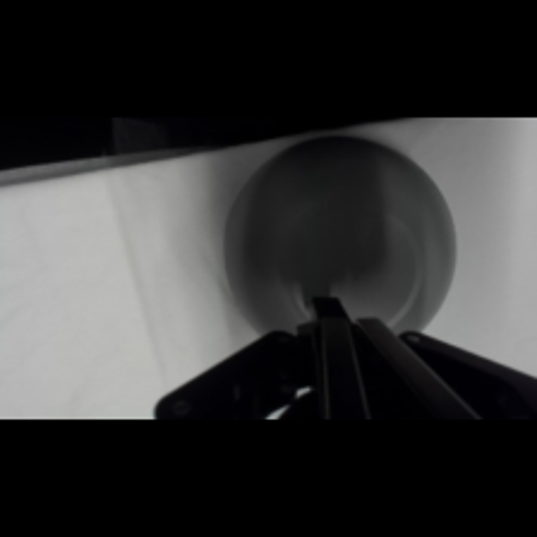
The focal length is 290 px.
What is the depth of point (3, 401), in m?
0.261
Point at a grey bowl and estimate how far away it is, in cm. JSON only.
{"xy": [353, 221], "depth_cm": 17.3}
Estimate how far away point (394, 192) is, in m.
0.179
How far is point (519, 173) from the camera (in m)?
0.217
